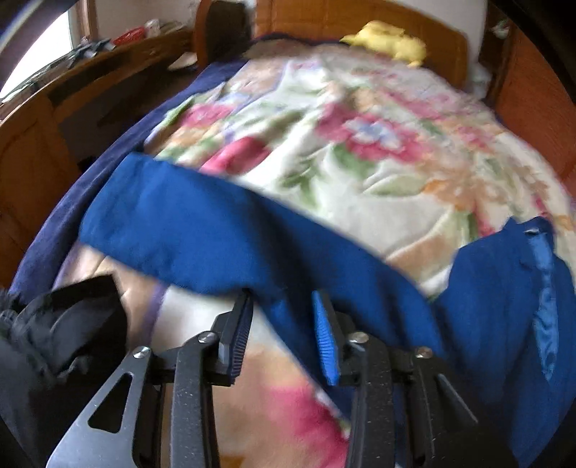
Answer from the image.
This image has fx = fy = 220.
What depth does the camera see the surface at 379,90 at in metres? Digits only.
0.461
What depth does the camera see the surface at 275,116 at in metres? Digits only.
0.306
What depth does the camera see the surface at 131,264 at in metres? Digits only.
0.142
